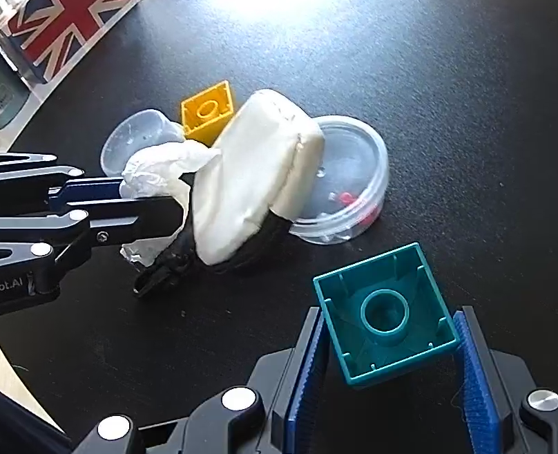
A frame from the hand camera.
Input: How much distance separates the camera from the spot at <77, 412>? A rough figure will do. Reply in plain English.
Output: Relative to the camera, the spot at <77, 412> sits at a depth of 20cm.
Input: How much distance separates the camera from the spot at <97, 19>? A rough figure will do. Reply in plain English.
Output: Relative to the camera, the spot at <97, 19> sits at a depth of 44cm.
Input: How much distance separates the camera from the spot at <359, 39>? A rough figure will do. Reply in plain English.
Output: Relative to the camera, the spot at <359, 39> sits at a depth of 26cm.
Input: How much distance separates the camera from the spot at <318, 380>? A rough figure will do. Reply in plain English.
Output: Relative to the camera, the spot at <318, 380> sits at a depth of 10cm.
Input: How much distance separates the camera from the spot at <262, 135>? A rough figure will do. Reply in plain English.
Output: Relative to the camera, the spot at <262, 135> sits at a depth of 18cm.
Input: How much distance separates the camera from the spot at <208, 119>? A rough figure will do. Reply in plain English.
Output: Relative to the camera, the spot at <208, 119> sits at a depth of 23cm.
